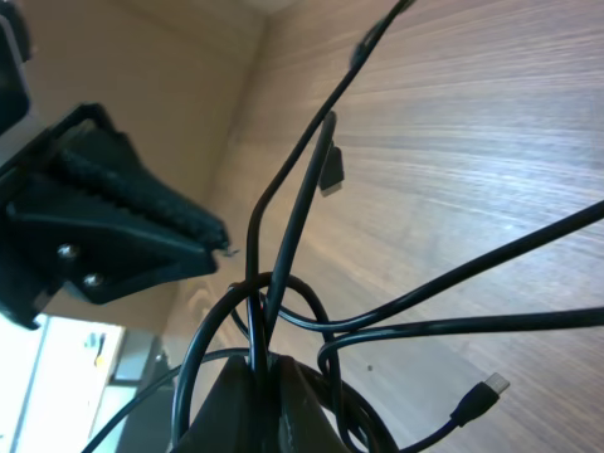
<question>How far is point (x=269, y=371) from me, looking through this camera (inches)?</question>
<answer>3.5 inches</answer>
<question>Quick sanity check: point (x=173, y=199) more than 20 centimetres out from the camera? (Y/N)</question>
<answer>N</answer>
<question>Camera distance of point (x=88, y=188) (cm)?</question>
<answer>17.1 centimetres</answer>
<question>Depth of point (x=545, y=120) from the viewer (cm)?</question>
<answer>31.0 centimetres</answer>
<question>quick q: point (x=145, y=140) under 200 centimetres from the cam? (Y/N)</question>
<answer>Y</answer>
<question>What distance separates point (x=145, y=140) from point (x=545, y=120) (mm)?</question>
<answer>736 millimetres</answer>
